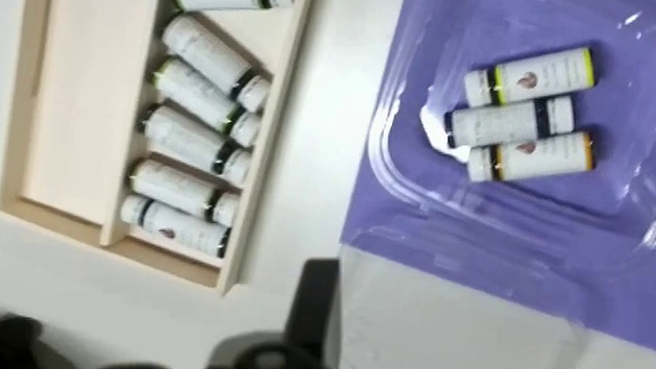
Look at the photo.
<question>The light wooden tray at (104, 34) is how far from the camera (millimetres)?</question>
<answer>The camera is separated from the light wooden tray at (104, 34) by 539 millimetres.</answer>
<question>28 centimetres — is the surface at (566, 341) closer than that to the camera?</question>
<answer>nope</answer>
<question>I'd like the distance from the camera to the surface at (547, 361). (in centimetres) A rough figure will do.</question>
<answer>In camera coordinates, the surface at (547, 361) has a depth of 52 centimetres.</answer>
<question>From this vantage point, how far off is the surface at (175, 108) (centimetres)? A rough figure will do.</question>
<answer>In camera coordinates, the surface at (175, 108) has a depth of 53 centimetres.</answer>
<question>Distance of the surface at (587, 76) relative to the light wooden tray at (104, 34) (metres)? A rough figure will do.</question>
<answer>Measured point to point, the light wooden tray at (104, 34) and the surface at (587, 76) are 0.32 metres apart.</answer>
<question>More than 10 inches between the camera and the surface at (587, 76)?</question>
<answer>yep</answer>
